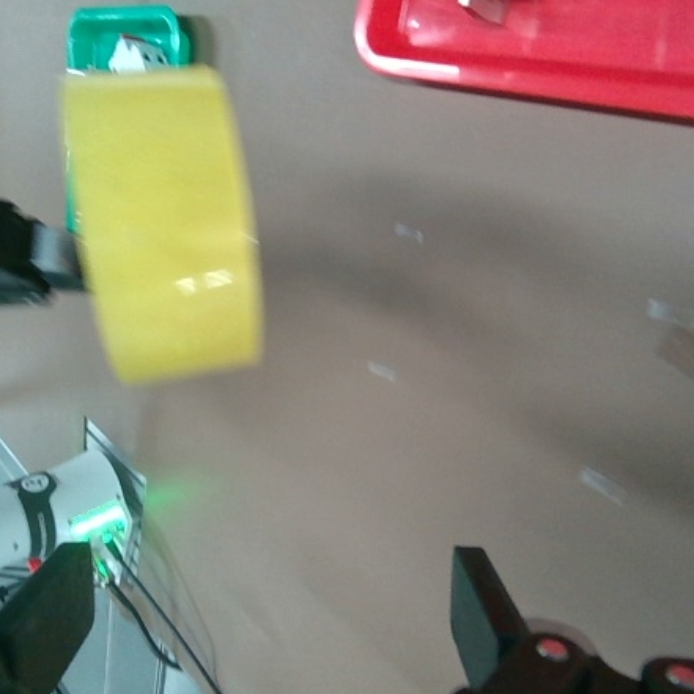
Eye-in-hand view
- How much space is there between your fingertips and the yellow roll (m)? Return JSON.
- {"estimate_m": 0.16}
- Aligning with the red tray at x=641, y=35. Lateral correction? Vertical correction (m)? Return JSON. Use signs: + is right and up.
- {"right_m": 0.21, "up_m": 0.22}
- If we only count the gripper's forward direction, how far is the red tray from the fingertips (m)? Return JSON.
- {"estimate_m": 0.23}
